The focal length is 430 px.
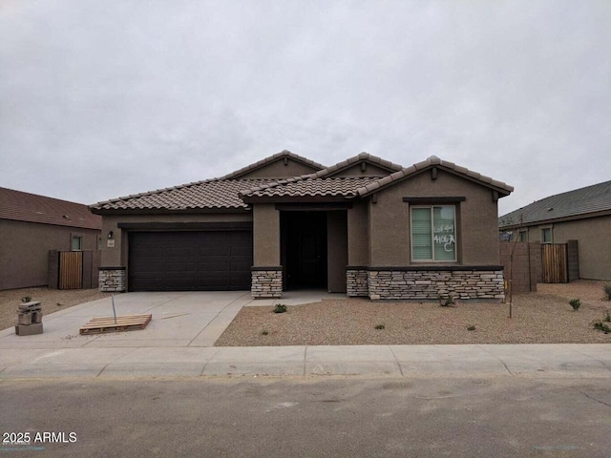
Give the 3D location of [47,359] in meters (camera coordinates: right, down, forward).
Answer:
(-4.36, 2.20, 7.34)

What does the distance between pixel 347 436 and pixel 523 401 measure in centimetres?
249

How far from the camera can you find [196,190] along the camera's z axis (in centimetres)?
1830

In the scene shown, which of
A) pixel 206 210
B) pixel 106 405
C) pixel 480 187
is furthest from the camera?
pixel 206 210

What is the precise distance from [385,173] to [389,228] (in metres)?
4.00

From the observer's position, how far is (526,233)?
26.7m

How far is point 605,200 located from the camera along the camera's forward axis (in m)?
21.0

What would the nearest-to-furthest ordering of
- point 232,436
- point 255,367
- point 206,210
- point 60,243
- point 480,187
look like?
point 232,436 → point 255,367 → point 480,187 → point 206,210 → point 60,243

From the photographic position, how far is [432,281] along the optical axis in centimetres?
1253

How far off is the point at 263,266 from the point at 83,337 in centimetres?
570

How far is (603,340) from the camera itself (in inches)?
327

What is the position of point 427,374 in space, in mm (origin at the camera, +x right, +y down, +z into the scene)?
(1850, 2212, 6609)

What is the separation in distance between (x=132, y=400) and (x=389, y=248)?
8638mm

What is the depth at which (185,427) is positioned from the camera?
15.3 ft

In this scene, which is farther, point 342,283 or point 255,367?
point 342,283

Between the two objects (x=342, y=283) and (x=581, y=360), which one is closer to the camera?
(x=581, y=360)

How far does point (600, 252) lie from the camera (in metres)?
19.8

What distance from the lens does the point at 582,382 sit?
6.21 meters

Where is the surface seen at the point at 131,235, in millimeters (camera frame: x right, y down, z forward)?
(-6509, 232, 16250)

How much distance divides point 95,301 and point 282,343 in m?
8.21

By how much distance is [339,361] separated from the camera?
7.06 m

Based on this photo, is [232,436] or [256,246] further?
[256,246]

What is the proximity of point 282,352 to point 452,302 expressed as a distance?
6.24m
